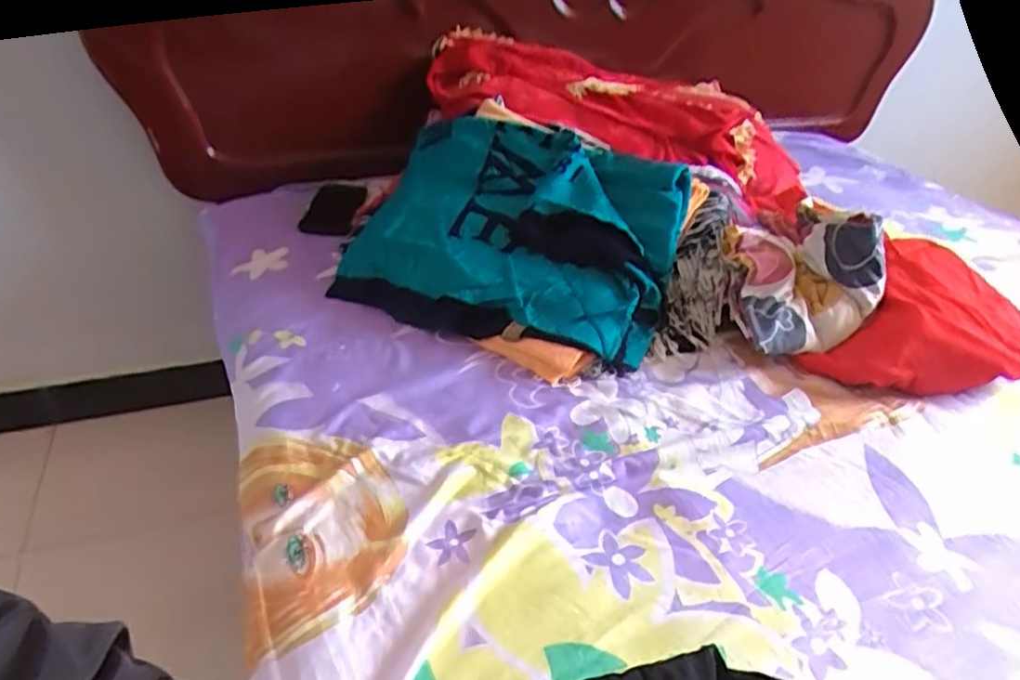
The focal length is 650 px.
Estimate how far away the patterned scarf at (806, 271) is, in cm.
78.4
